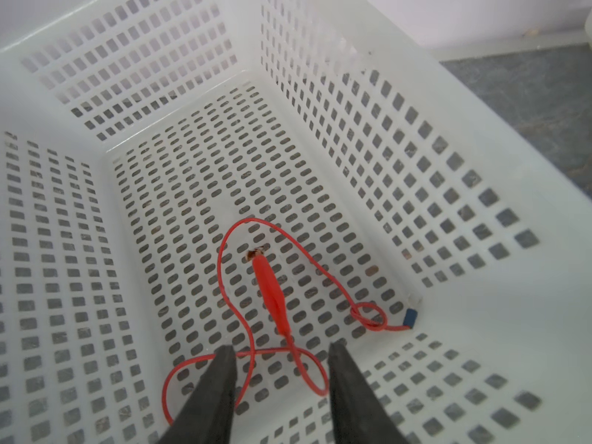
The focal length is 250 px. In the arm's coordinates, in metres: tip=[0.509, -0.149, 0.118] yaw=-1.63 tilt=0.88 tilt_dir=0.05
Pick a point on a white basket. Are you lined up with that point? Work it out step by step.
White basket: pixel (345, 142)
Where the gripper would land if lowered straight down: (292, 349)
Offset right in the picture: about 0.047 m
Offset up in the picture: about 0.132 m
Picture right, in the arm's axes = (cos(yaw), sin(yaw)) = (cos(-1.63), sin(-1.63)) = (-0.059, -0.998)
Picture up, in the arm's axes = (-sin(yaw), cos(yaw)) = (0.998, -0.059)
Move = offset right * picture right + offset up * picture up = 0.047 * (-0.059, -0.998) + 0.132 * (0.998, -0.059) = (0.129, -0.055) m
Goal = tip + move = (0.509, -0.149) + (0.129, -0.055) = (0.638, -0.204) m
Distance to move = sqrt(0.129^2 + (-0.055)^2) = 0.140 m
Lined up (within 0.02 m)? 0.140 >= 0.02, so no
